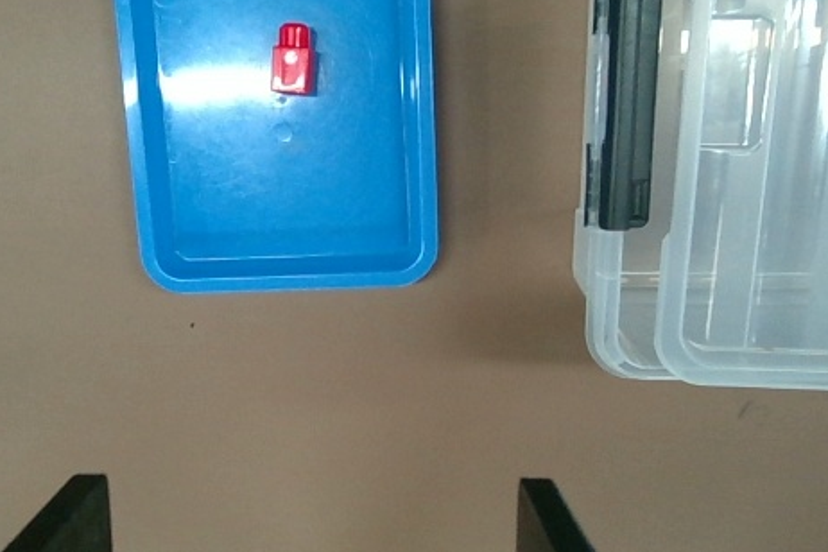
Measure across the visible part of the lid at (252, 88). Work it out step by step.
Real span ≈ 26.2 cm
Endpoints: (124, 94), (430, 80)
Apparent span = √((430 - 124)² + (94 - 80)²) = 306 px
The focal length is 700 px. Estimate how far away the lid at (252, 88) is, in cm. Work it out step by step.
Distance = focal length · real span / apparent span = 700 · 26.2 / 306 = 59.9 cm
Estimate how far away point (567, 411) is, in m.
0.649
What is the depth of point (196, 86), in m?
0.615
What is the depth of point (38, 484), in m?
0.699
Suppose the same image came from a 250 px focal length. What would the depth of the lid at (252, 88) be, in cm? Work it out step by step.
Distance = focal length · real span / apparent span = 250 · 26.2 / 306 = 21.4 cm
